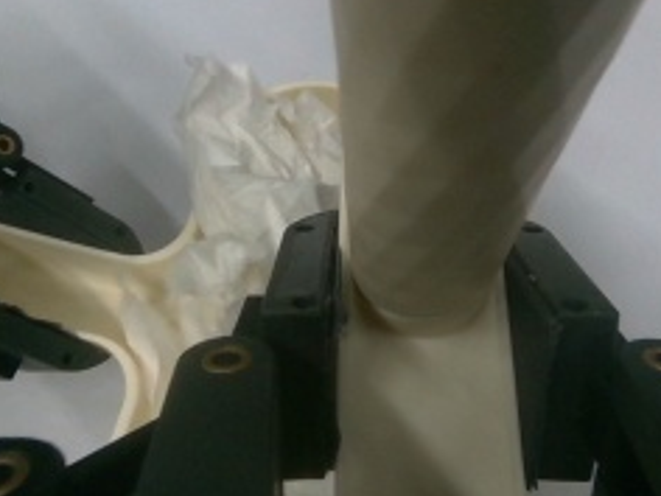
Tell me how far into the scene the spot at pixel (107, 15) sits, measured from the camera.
26.4cm.
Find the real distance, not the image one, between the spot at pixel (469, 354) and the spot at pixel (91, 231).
12.1cm.
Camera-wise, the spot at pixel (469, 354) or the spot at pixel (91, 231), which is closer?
The spot at pixel (469, 354).
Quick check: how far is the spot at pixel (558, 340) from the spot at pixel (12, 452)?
6.2cm.
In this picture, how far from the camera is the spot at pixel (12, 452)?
6.2cm.
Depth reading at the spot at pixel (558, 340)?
7.4cm.
